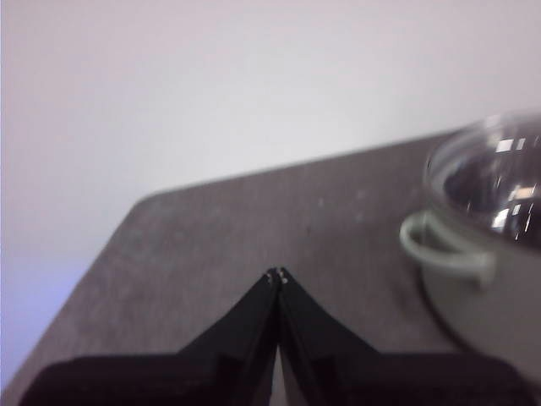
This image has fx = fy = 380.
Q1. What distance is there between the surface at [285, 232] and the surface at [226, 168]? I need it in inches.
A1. 11.8 inches.

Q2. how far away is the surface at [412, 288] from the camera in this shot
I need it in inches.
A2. 16.4 inches.

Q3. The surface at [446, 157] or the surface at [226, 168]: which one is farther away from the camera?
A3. The surface at [226, 168].

